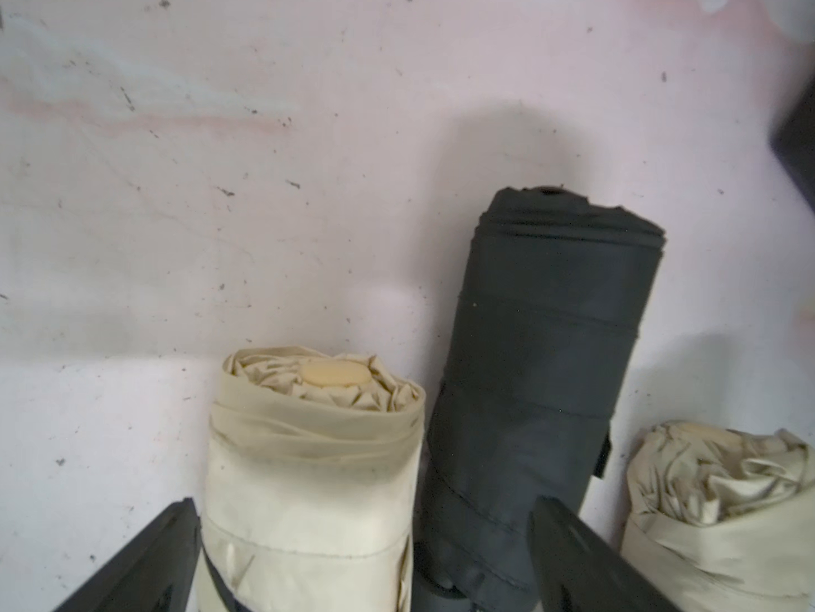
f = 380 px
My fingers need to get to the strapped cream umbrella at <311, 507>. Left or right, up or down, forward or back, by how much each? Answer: Looks like 0.013 m to the left, 0.003 m up and 0.002 m forward.
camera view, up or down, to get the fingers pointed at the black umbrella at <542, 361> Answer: Looks like up.
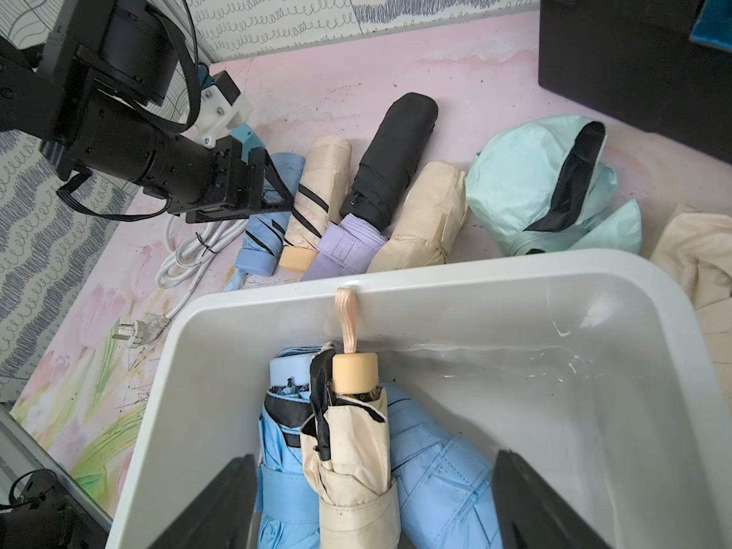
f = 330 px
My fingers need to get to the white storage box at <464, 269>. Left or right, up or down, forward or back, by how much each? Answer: Looks like 0.047 m to the right, 0.019 m up and 0.093 m forward.
